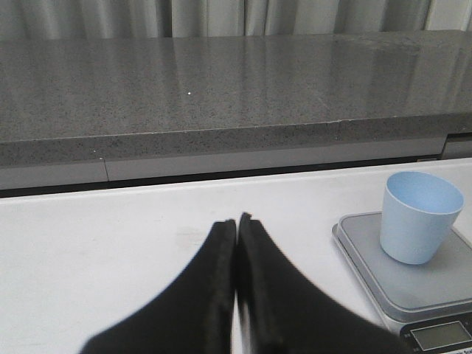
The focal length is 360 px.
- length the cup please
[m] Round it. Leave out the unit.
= 0.10
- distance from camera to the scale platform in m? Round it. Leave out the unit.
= 0.37
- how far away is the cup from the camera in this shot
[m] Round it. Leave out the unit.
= 0.41
